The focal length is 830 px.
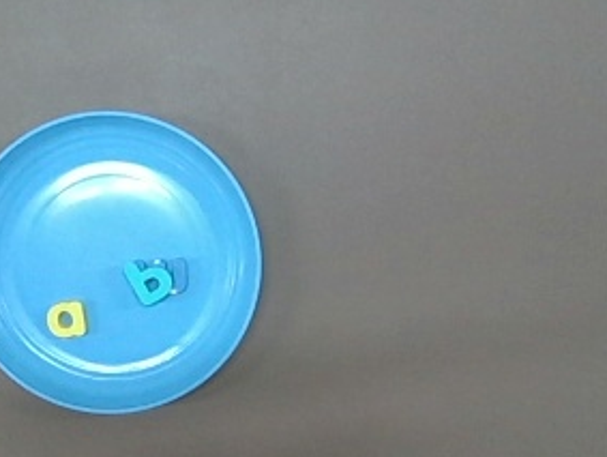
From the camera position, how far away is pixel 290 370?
1.883 feet

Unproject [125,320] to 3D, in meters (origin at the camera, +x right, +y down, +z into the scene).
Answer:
(-0.119, 0.062, 0.548)

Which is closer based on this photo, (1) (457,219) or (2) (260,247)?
(2) (260,247)

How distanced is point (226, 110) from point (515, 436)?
30.6 centimetres

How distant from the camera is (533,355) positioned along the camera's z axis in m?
0.595

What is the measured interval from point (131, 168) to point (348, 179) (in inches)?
5.76

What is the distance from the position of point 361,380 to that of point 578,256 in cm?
17.4

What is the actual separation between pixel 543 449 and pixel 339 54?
12.31 inches

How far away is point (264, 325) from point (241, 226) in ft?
0.240

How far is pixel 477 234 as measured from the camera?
0.586 m

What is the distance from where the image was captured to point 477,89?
0.582 metres

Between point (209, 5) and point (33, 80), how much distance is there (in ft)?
0.415

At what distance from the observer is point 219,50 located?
558 mm

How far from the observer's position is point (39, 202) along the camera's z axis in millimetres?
538

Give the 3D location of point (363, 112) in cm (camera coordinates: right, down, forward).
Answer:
(4.0, -7.8, 57.3)

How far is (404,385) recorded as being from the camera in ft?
1.917

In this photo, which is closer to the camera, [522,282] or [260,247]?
[260,247]

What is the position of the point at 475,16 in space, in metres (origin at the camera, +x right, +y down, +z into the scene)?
(0.114, -0.142, 0.579)

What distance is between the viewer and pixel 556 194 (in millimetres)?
592

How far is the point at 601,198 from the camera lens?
59.6cm
